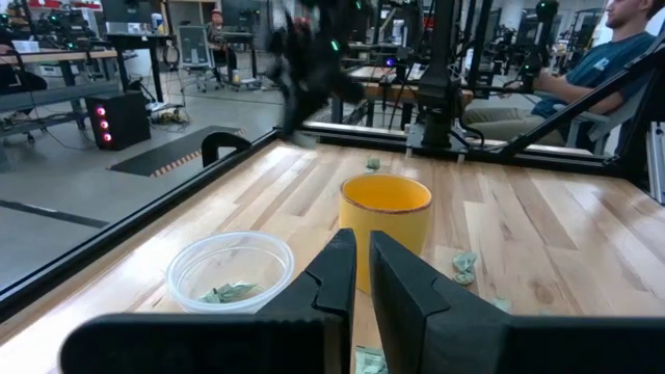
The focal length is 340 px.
- What's the extra depth of point 131,147 beyond point 458,59? Use meters. A rough figure will do. Tell me briefly.
- 2.5 meters, approximately.
- Give the depth of point 608,289 relative to the camera. Use meters. A rough figure will do. Tell me briefly.
- 0.4 meters from the camera.
- Say which is more distant from the camera: point 158,178 or point 97,282. Tell me briefly.
- Probably point 158,178.
